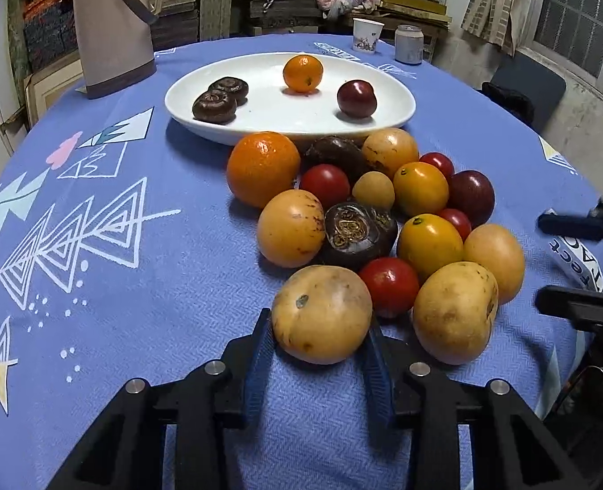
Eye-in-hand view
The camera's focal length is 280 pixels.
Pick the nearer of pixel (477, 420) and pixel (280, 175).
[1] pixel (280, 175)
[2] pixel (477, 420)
2
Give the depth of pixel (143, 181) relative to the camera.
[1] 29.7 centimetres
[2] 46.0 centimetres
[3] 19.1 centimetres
3
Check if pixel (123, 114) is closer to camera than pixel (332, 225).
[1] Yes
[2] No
2
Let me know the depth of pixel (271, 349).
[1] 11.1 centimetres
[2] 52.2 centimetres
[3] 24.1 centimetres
1
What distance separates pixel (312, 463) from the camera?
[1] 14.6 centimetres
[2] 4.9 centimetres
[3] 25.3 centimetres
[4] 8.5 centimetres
4
